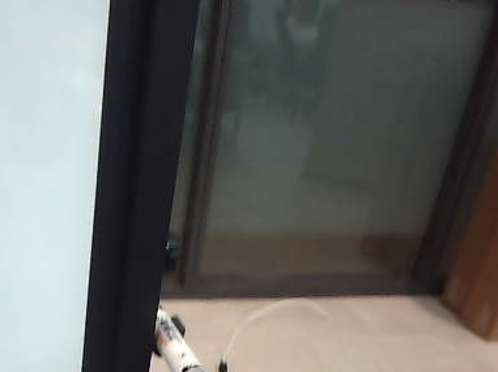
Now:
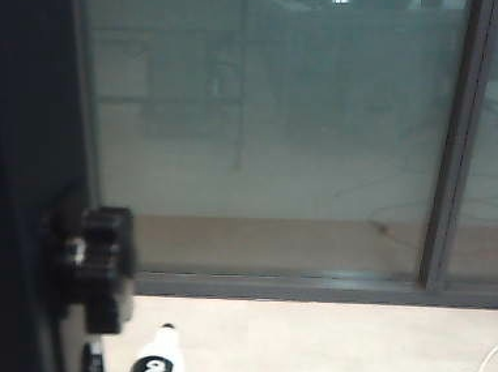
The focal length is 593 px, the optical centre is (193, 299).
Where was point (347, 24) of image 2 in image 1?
hidden
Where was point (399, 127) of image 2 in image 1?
hidden
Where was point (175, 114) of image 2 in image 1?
out of view
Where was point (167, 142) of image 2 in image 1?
out of view
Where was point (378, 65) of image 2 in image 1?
hidden
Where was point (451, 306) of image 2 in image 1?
[203, 298]
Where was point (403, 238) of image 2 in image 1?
hidden
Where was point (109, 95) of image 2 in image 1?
out of view
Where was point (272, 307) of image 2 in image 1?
hidden
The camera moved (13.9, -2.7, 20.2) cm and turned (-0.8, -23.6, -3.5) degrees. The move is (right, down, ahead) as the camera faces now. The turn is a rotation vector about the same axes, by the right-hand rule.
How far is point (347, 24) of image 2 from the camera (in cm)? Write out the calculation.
Same point in image 1: hidden, so can't triangulate
Depth by eye ≈ 152.6 cm
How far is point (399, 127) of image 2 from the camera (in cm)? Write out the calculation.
Same point in image 1: hidden, so can't triangulate
Depth by eye ≈ 164.6 cm
